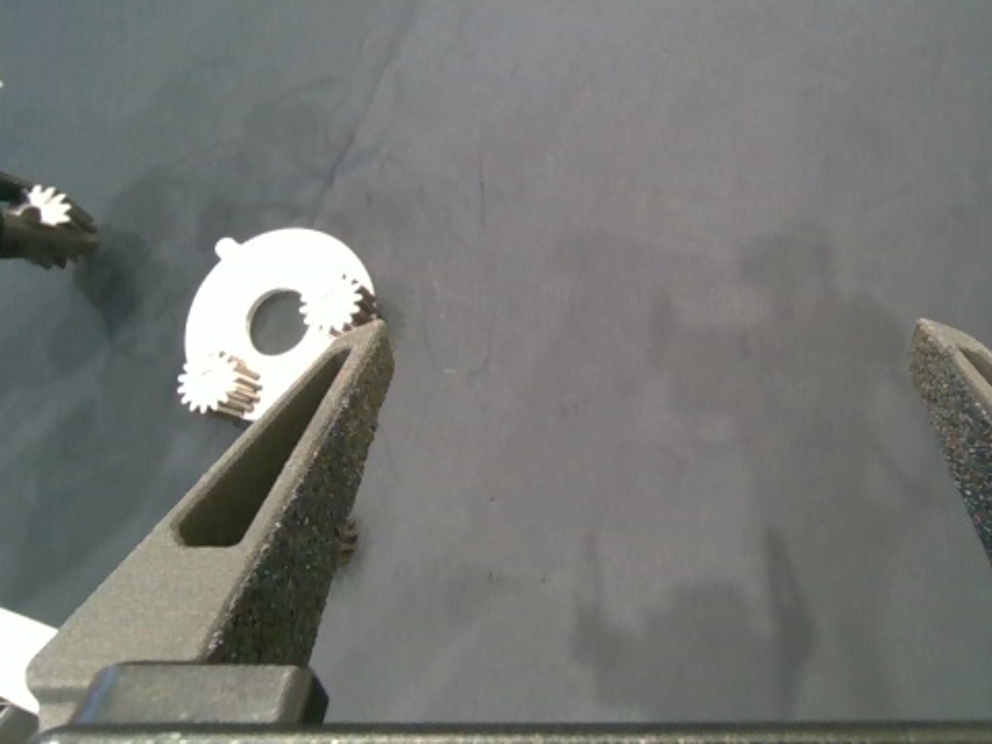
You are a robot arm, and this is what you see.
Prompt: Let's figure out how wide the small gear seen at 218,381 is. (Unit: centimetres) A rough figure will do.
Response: It's about 5 cm across.

